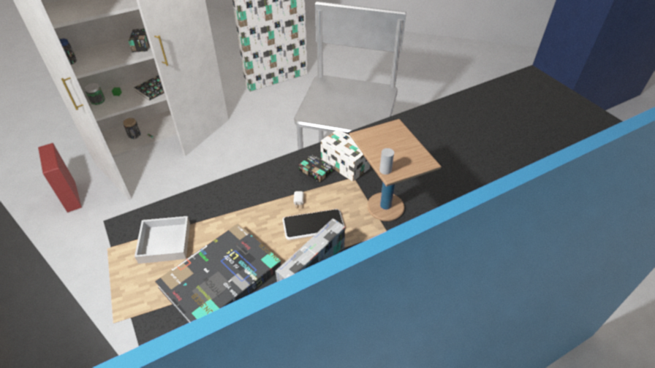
<question>depth from camera for the cylinder at <387, 161></question>
<answer>approximately 959mm</answer>
<question>Which lies at a shorter distance from the camera: the box at <343, 155> or point <420, 125>?</question>
<answer>the box at <343, 155></answer>
<question>Looking at this photo, what's the depth of point <241, 266>?</question>
<answer>approximately 1032mm</answer>
<question>how about point <153, 260>, is it farther than 510mm from the camera
(Y/N)</question>
<answer>Y</answer>
